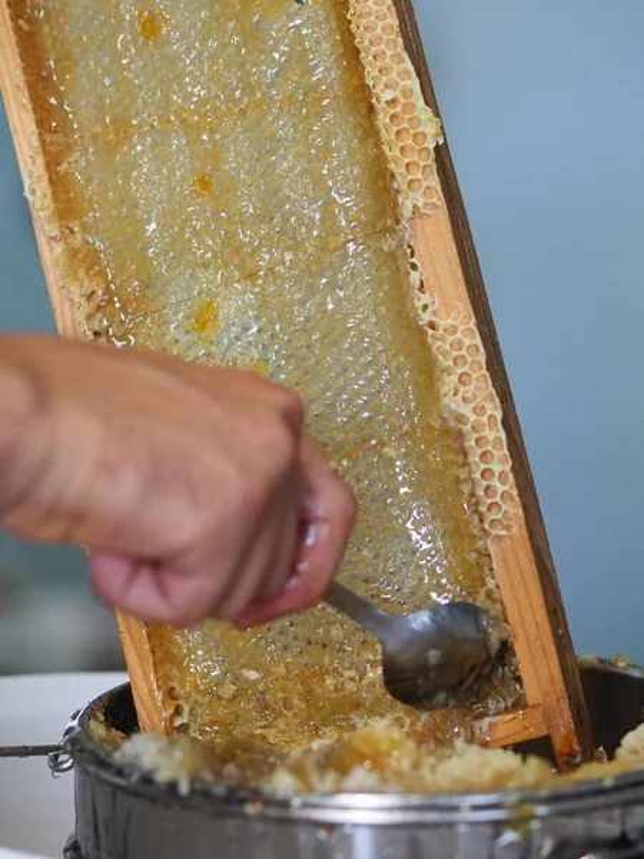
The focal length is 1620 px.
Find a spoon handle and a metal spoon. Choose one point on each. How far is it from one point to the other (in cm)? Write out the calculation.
Spoon handle: at (361, 610), depth ≈ 59.3 cm
Metal spoon: at (428, 649), depth ≈ 60.9 cm
Difference in the image plane ≈ 3.0 cm
Depth difference = 60.9 - 59.3 = 1.6 cm
Straight-line distance = √(difference in the image plane² + depth difference²) = √(3.0² + 1.6²) = 3.4 cm
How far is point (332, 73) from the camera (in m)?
0.651
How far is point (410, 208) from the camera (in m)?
0.630
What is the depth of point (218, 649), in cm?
66.4
